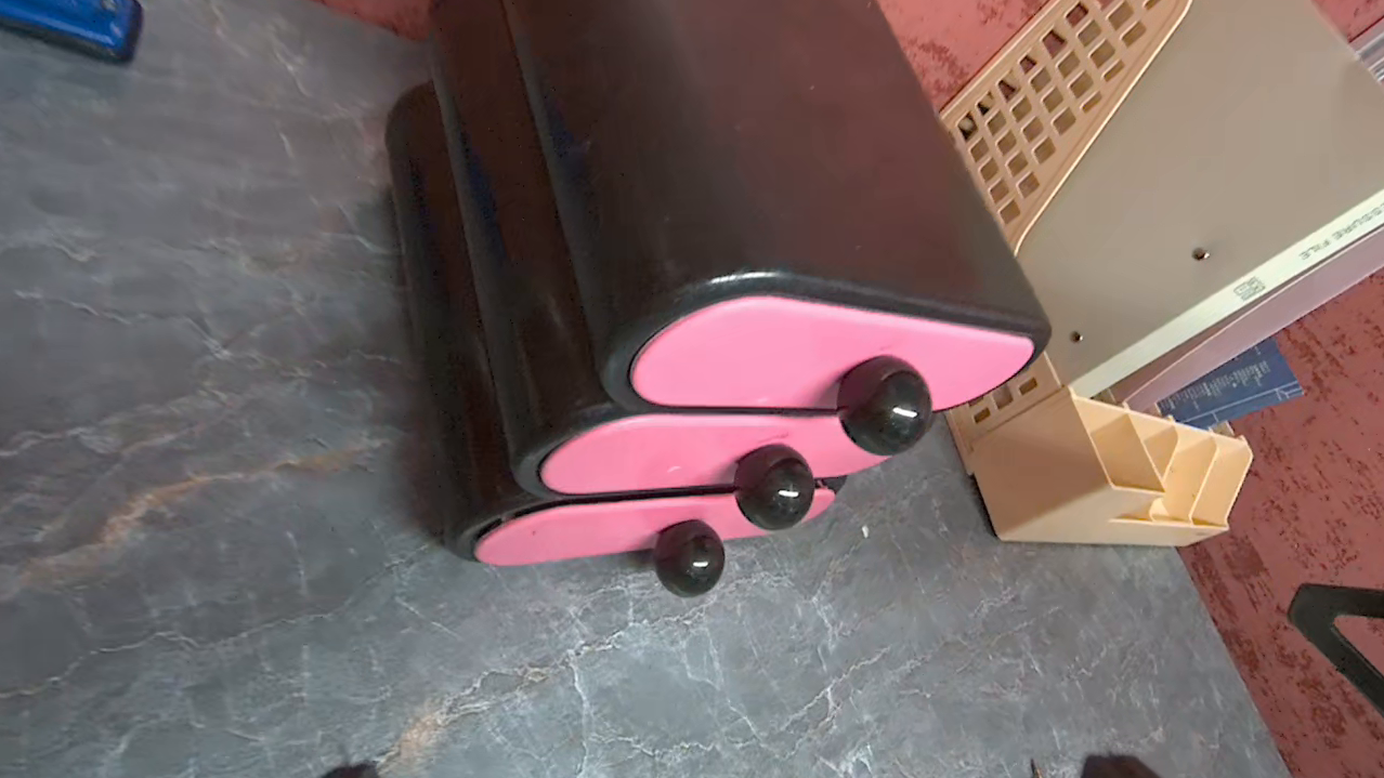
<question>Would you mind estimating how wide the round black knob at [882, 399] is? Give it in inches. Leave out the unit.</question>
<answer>1.1</answer>
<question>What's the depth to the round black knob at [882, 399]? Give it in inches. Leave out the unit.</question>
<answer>9.0</answer>
